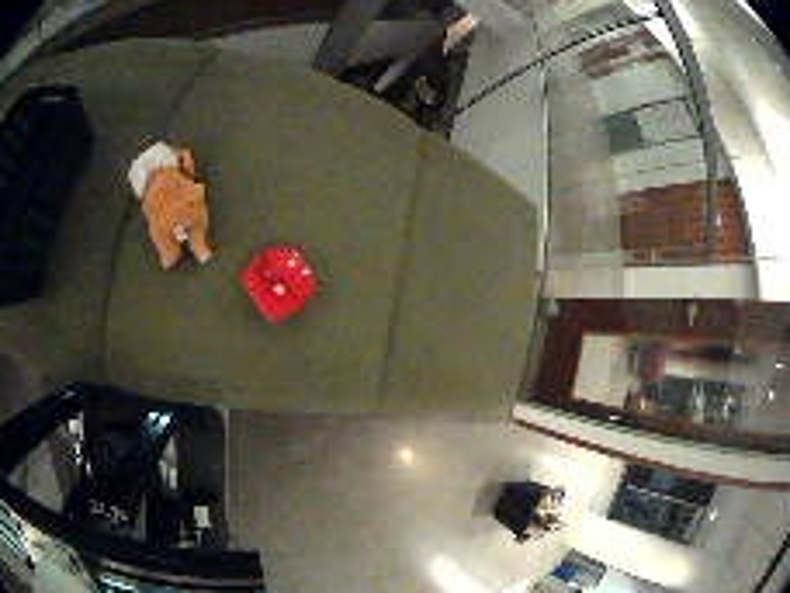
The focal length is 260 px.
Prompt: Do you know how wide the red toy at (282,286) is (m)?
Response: 0.100 metres

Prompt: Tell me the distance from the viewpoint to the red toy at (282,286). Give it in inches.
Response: 15.7 inches

